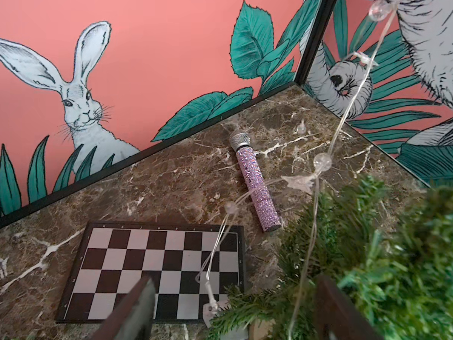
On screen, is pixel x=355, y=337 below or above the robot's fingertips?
Below

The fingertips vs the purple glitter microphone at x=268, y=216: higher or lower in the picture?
Lower

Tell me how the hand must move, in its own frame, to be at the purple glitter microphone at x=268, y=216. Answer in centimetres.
6.9 right / 25.5 down / 32.4 forward

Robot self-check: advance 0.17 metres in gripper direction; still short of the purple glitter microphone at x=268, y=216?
Yes

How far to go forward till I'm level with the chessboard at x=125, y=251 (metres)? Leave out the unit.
0.245

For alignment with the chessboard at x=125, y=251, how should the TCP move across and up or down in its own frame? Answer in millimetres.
182 left / 256 down

